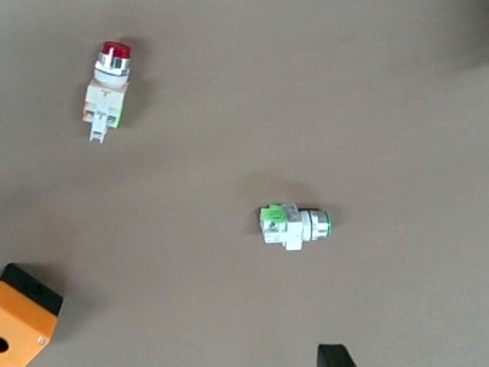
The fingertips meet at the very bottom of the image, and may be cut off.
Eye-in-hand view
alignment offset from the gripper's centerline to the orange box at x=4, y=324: 16.6 centimeters to the left; 13.1 centimeters down
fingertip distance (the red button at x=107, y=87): 32.4 centimeters
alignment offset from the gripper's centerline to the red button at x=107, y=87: 6.1 centimeters to the left; 8.8 centimeters up
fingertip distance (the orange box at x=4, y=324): 40.2 centimeters
